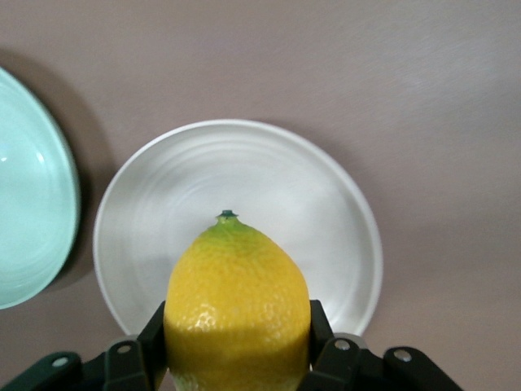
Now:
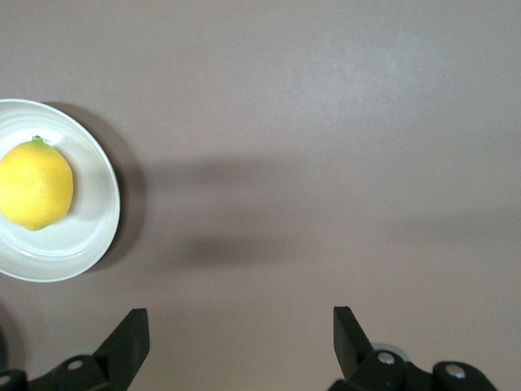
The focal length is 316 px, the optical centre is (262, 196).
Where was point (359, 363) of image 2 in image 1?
on the gripper
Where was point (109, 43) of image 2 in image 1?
[342, 23]
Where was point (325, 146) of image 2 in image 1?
out of view
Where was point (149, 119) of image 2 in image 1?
[401, 136]
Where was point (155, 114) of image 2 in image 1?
[412, 128]
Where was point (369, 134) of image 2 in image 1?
out of view
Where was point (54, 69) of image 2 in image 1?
[252, 72]
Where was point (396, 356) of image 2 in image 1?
on the gripper
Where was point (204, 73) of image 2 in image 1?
[504, 55]
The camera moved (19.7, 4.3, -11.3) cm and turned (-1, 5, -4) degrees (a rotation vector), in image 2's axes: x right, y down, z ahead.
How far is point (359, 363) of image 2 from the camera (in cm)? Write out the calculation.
In image 1: it moves with the camera, so can't triangulate
Depth ≈ 11.1 cm
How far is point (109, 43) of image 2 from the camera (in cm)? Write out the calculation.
In image 1: (342, 23)
Lens distortion: small
Without the rotation = (342, 23) rotated by (1, -5, 4) degrees = (326, 24)
Parallax in x = 326 - 109 = 217 px
Pixels from centre = 326 - 262 = 64 px
Depth = (focal length · move right - pixels from centre · move ahead) / parallax = (316 · 19.7 - 64 · (-11.3)) / 217 = (6225.2 - (-723.2)) / 217 = 6948.4 / 217 = 32.0 cm
